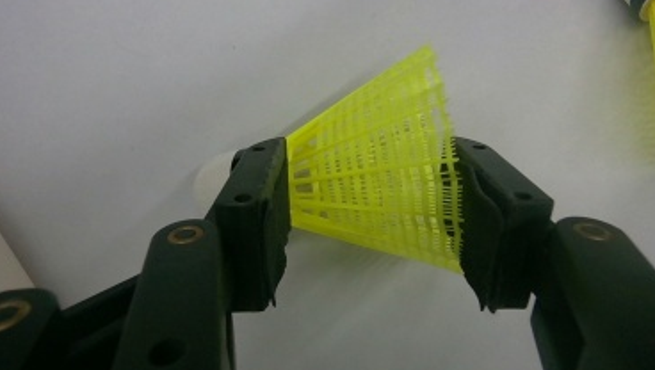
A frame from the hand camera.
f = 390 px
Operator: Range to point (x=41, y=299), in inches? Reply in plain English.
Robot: Around 2.3 inches.
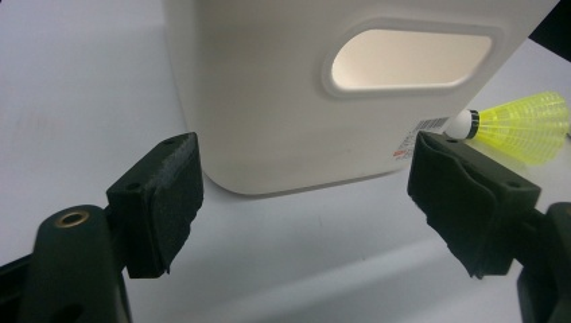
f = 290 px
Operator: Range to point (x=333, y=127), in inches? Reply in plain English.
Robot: Around 5.5 inches.
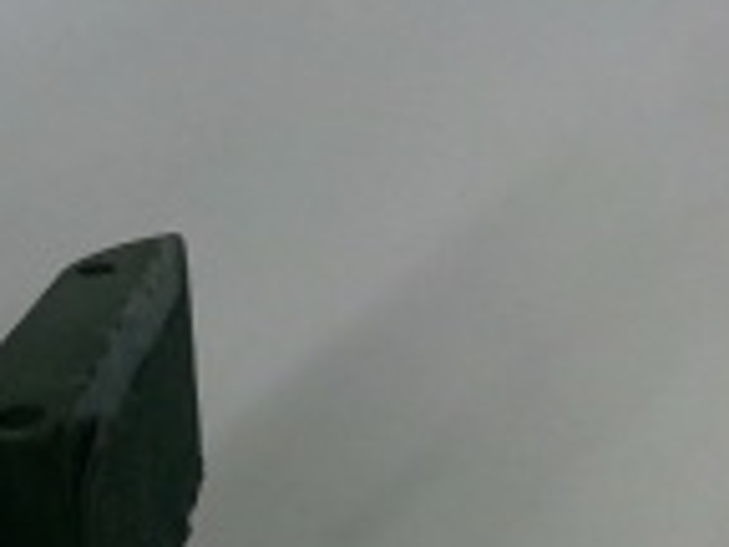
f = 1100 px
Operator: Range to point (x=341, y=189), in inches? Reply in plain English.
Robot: Around 6.9 inches.
